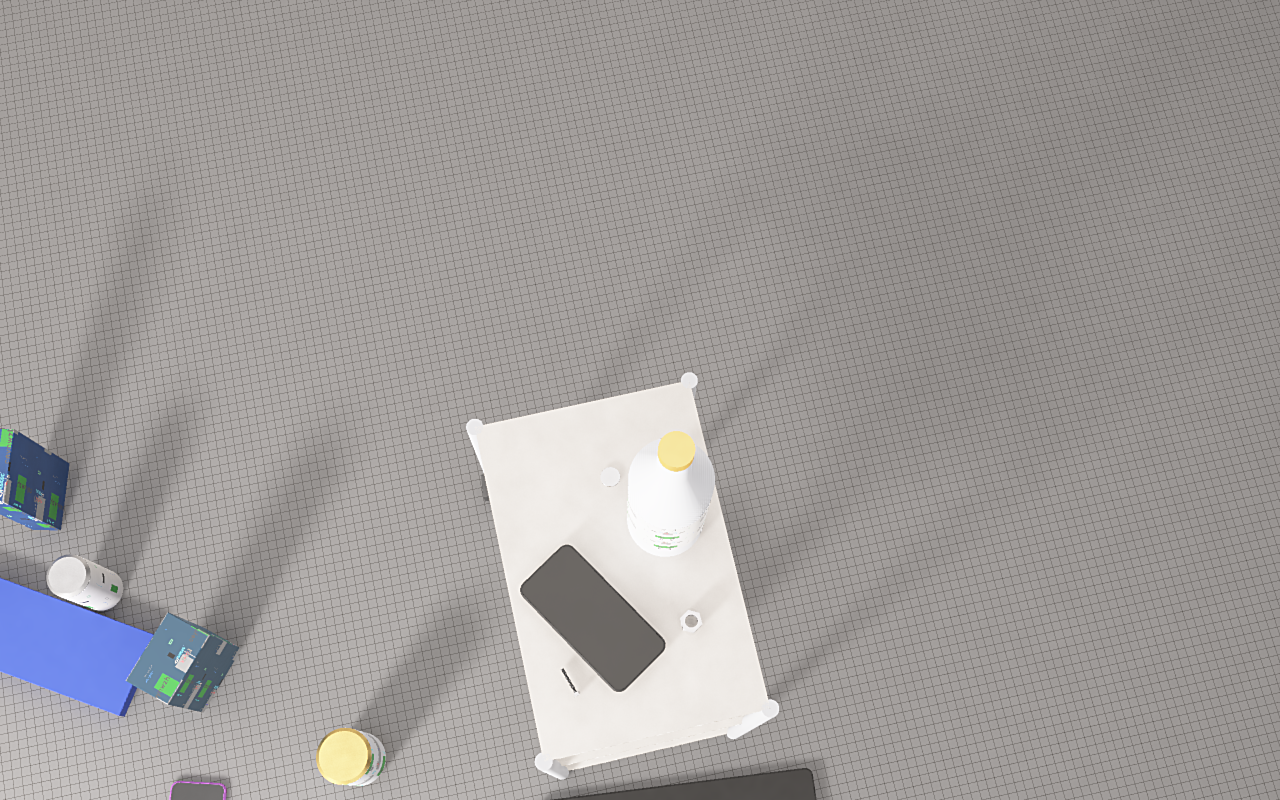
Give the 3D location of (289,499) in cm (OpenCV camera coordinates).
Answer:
(-46.4, 13.2, 197.7)

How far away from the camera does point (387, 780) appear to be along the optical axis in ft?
6.182

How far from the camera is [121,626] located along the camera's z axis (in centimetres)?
190.7

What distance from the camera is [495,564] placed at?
195.8 cm

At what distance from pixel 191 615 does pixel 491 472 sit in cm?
65.0

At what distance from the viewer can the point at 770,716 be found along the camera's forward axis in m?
1.437

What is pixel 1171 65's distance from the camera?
2.162 m

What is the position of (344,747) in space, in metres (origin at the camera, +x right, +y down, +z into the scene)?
(-0.352, 0.413, 1.775)

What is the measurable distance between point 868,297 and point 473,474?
594mm

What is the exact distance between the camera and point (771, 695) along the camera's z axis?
191.9 cm

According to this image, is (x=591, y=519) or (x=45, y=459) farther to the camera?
(x=45, y=459)

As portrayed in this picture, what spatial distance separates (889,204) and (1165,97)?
43.9 centimetres

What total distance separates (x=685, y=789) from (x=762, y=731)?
0.123 metres

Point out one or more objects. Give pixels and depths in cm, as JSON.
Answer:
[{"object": "bottle", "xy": [669, 494], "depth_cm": 126.4}, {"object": "box", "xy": [31, 482], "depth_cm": 185.9}]

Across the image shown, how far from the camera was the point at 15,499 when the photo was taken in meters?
1.812

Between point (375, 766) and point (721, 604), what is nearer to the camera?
point (721, 604)

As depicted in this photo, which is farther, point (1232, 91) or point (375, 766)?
point (1232, 91)

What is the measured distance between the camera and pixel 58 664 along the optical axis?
6.212ft
